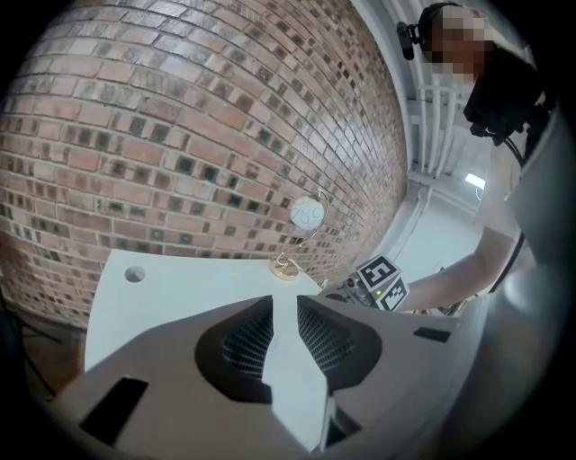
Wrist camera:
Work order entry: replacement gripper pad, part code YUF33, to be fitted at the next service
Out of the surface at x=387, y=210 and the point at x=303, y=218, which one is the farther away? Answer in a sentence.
That's the surface at x=387, y=210.
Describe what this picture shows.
A wide-angle view past a gripper's two dark ribbed fingers shows a white table against a brick wall, with a person wearing head-mounted gear on the right whose arm reaches toward a device with black-and-white square markers.
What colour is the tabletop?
The tabletop is white.
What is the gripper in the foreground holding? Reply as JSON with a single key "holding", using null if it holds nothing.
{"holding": null}
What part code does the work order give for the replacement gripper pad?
The part code given is YUF33.
